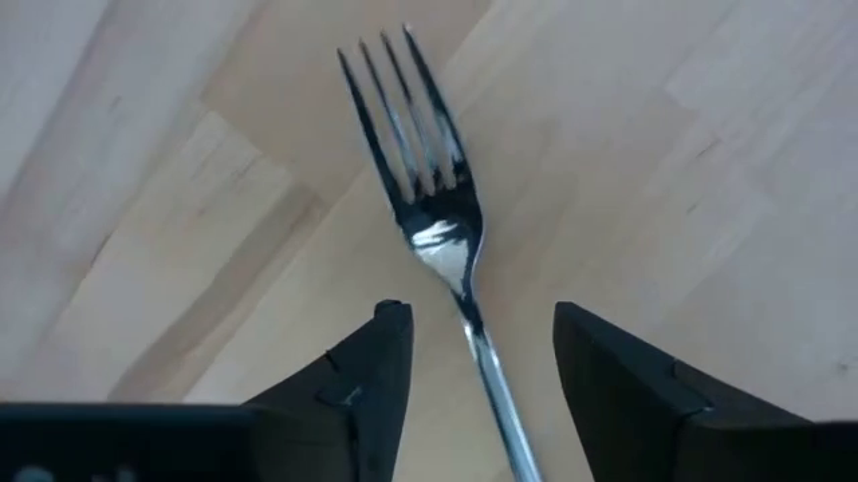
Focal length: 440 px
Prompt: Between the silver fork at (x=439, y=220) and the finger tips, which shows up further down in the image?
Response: the finger tips

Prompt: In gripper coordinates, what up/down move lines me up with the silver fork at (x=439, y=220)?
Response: 2.2 centimetres up

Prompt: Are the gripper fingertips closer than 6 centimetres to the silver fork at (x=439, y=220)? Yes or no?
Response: yes

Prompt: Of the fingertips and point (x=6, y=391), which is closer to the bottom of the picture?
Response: point (x=6, y=391)

